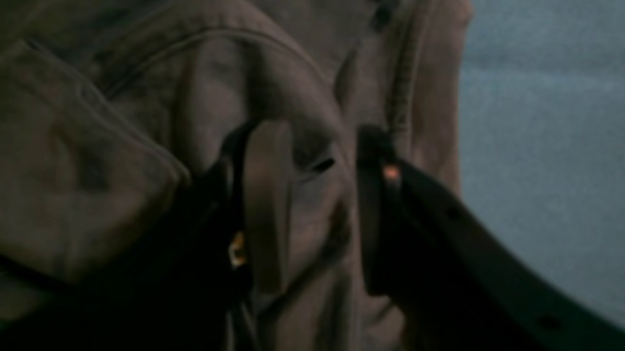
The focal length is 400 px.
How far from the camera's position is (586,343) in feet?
0.16

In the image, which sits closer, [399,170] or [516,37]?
[399,170]

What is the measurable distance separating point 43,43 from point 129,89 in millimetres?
49

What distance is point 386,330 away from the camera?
0.17 metres

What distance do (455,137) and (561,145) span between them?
2.15 inches

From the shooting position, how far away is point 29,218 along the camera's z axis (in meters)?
0.15

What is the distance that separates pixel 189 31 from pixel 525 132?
5.86 inches

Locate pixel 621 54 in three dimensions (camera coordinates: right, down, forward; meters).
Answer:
(0.142, -0.056, 0.178)

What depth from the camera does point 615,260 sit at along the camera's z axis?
180mm

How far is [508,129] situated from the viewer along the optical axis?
0.585 ft

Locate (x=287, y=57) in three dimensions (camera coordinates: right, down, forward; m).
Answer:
(-0.009, -0.042, 0.142)

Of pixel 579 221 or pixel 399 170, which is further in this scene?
pixel 579 221

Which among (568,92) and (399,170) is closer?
(399,170)

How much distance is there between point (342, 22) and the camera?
0.17 m

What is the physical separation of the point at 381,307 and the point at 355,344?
1.45 inches

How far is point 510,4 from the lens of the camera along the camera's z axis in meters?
0.18

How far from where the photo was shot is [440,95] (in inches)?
6.61
